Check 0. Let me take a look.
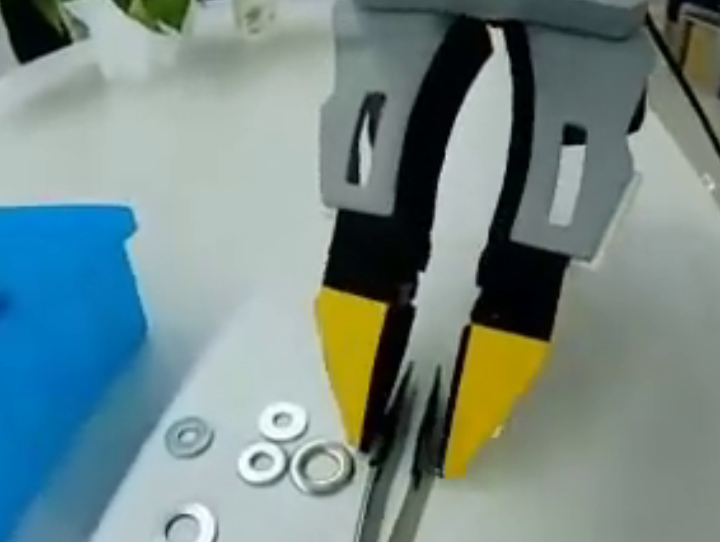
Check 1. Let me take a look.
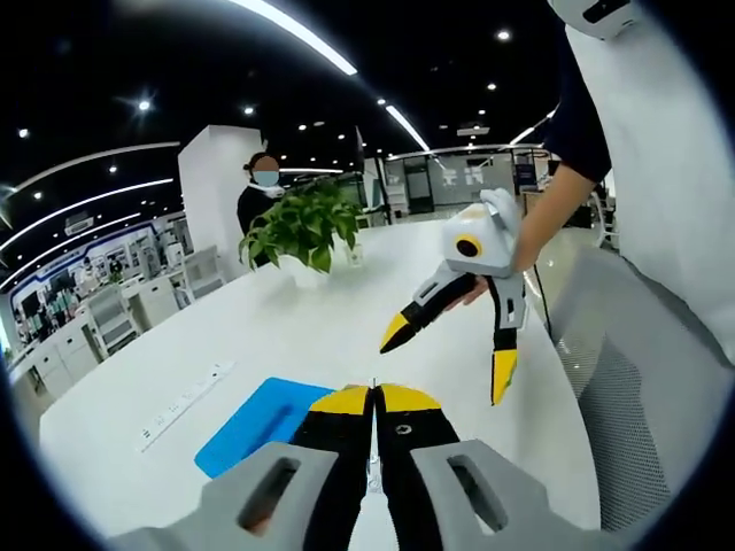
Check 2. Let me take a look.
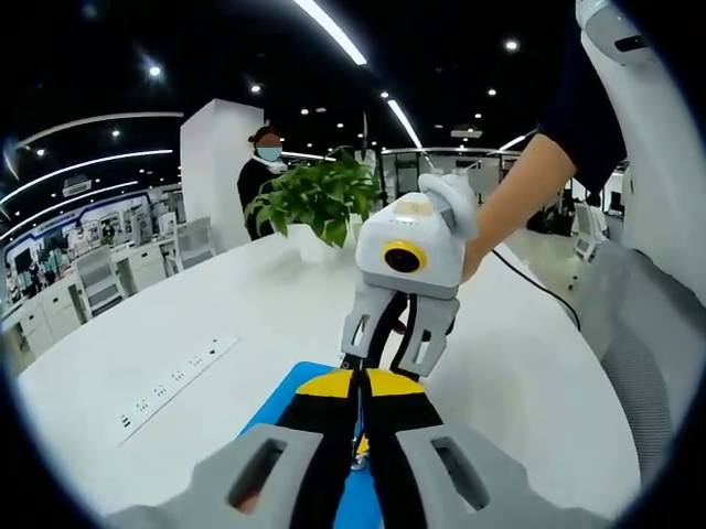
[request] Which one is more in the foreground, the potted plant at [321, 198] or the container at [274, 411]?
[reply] The container.
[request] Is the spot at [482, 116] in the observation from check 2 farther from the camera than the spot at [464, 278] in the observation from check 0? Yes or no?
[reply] Yes.
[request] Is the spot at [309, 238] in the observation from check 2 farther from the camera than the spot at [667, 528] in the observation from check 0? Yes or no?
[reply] Yes.
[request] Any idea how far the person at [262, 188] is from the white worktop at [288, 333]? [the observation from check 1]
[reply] 1256 mm.
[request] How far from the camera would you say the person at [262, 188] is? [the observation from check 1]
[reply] 1398 mm.
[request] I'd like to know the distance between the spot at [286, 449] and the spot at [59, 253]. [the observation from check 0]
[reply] 126 mm.
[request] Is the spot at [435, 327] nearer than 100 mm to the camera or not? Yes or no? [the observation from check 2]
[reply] No.
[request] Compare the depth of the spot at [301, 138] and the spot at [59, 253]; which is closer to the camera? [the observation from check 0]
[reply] The spot at [59, 253].
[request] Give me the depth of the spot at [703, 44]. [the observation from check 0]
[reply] 4083 mm.
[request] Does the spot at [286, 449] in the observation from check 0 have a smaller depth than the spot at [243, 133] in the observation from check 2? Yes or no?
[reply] Yes.
